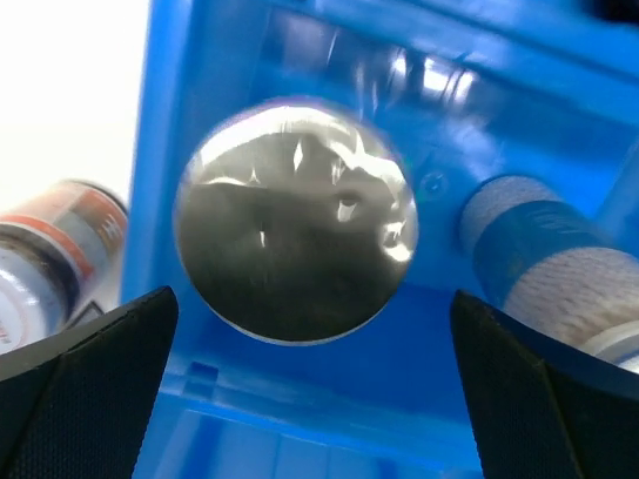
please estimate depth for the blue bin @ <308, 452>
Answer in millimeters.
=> Approximately 342 mm.
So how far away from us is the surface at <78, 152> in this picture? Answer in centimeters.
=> 26.8 cm from the camera.
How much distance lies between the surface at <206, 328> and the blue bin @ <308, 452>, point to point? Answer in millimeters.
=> About 195 mm apart.
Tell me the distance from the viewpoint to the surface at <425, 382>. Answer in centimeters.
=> I'd say 23.7 cm.
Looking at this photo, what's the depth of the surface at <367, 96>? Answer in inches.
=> The camera is 9.5 in from the surface at <367, 96>.
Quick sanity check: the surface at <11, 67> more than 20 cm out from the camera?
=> Yes
